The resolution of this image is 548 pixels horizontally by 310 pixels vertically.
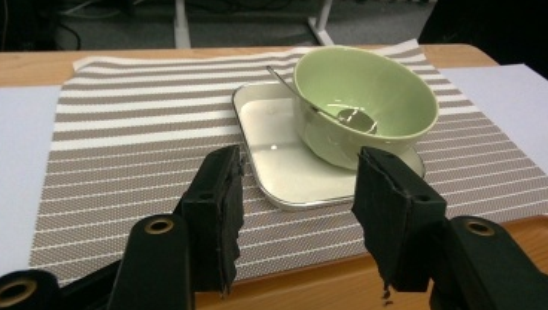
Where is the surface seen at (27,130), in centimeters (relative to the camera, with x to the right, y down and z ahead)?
(-20.9, -2.1, 27.0)

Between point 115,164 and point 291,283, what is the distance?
166 mm

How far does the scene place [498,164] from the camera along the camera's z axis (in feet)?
1.072

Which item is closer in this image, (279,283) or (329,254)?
(279,283)

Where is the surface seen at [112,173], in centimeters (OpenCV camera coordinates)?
(-12.7, 1.5, 25.2)

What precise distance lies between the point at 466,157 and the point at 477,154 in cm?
1.5

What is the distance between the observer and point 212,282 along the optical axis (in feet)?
0.253

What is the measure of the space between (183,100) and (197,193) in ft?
0.872

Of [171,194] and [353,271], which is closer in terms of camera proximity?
[353,271]

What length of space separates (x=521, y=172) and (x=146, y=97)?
382 mm

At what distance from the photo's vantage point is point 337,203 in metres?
0.252

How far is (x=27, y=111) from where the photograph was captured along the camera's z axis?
285 mm

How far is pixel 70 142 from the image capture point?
268 mm

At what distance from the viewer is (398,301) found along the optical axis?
211mm

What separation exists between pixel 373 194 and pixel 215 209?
0.045 metres

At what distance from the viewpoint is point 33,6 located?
1.238 m

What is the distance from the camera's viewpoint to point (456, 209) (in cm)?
27.7

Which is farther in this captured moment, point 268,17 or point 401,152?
point 268,17

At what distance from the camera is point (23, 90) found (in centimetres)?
30.2

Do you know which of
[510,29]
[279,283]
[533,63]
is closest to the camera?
[279,283]

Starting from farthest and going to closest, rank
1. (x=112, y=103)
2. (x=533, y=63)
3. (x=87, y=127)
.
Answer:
(x=533, y=63) > (x=112, y=103) > (x=87, y=127)

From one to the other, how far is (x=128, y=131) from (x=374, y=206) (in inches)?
9.93

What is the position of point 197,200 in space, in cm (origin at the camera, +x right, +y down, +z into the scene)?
(-1.8, 1.1, 7.4)
